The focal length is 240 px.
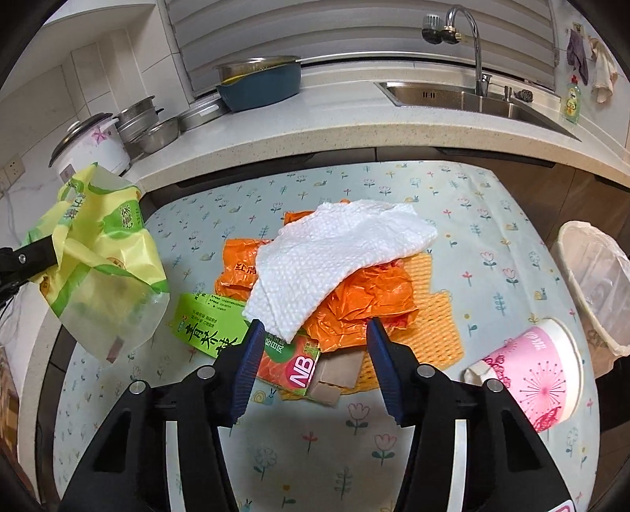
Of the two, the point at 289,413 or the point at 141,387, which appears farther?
the point at 289,413

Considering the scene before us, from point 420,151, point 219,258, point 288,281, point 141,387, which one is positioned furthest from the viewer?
point 420,151

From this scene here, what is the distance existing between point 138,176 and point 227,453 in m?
0.601

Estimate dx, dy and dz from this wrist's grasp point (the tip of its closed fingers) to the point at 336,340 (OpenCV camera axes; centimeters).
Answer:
(1.1, 1.1, 1.9)

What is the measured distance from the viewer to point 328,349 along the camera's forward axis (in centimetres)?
14.5

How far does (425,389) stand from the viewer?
2.66 inches

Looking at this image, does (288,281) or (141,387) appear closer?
(141,387)

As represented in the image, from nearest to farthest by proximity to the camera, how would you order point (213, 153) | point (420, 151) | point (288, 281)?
1. point (288, 281)
2. point (420, 151)
3. point (213, 153)

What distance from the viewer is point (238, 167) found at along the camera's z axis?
1.344ft

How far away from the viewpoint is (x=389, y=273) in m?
0.160

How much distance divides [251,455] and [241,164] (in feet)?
1.396

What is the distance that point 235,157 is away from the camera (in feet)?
1.280

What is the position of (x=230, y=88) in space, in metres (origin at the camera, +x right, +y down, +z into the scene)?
(-0.248, -0.506, 0.536)

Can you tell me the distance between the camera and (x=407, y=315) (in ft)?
0.473

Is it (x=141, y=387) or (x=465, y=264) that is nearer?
(x=141, y=387)

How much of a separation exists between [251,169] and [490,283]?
0.408m

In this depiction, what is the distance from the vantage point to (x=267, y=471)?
12.7 cm

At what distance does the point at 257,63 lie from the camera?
0.478 meters

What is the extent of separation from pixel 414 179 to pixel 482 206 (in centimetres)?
10.7

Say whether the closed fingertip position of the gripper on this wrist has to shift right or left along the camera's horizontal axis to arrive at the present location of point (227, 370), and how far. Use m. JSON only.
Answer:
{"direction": "left", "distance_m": 0.033}

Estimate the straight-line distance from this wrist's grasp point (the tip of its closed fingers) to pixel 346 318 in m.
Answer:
0.026

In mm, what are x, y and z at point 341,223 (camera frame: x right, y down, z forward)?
(20, -33, 194)

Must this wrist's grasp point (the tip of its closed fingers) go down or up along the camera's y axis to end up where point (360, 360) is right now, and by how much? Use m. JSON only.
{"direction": "down", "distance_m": 0.029}

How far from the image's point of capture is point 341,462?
0.126 metres

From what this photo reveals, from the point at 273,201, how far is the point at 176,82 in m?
0.923

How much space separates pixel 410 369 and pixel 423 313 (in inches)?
3.92

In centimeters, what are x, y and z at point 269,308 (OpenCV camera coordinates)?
(-3.0, 2.8, 15.4)
